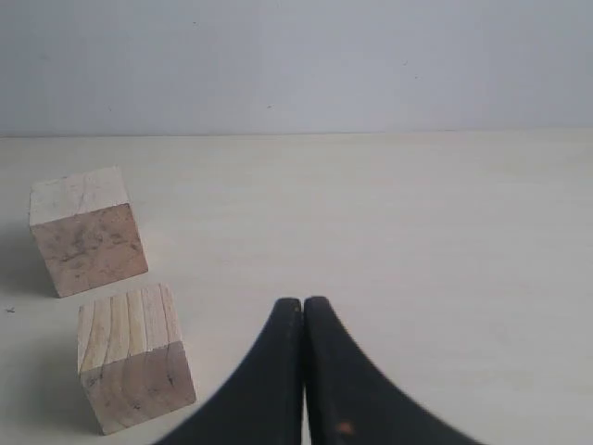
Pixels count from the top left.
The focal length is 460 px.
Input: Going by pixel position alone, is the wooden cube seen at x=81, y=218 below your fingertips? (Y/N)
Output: N
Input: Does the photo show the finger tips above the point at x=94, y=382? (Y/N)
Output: Y
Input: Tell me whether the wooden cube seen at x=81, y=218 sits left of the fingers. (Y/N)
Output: Y
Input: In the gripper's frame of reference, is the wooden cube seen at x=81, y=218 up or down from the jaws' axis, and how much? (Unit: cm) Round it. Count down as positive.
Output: 6
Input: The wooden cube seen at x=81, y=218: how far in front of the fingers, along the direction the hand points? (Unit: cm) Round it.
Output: 24
